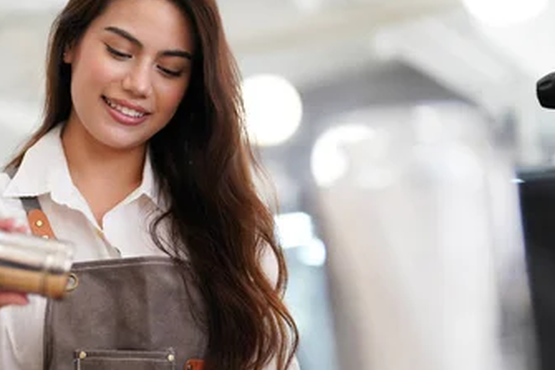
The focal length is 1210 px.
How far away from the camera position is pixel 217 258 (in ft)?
5.96

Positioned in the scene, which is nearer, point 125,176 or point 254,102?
point 125,176

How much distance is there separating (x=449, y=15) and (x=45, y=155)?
12.4ft

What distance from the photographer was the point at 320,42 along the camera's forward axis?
5798mm

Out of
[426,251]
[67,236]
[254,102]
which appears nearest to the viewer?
[426,251]

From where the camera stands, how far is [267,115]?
5.33m

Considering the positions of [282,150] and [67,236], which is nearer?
[67,236]

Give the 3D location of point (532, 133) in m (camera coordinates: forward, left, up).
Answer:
(5.28, -1.10, 0.22)

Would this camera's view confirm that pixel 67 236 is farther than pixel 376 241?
Yes

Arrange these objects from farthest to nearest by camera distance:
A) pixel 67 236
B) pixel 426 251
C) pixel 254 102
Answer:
1. pixel 254 102
2. pixel 67 236
3. pixel 426 251

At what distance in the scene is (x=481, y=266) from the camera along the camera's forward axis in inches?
36.3

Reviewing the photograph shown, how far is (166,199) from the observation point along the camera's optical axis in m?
1.92

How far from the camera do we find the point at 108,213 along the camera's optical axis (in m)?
1.85

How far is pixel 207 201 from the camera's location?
191cm

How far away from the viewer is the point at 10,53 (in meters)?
6.40

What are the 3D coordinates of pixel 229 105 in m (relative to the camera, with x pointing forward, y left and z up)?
(1.96, 0.08, 0.13)

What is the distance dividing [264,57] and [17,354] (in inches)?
170

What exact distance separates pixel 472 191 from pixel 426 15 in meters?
4.64

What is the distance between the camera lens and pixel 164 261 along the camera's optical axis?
175 cm

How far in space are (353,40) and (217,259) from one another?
400 cm

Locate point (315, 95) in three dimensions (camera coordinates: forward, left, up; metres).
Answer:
(5.89, -0.18, 0.43)

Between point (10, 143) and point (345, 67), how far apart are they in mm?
2143

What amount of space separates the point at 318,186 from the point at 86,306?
80 centimetres
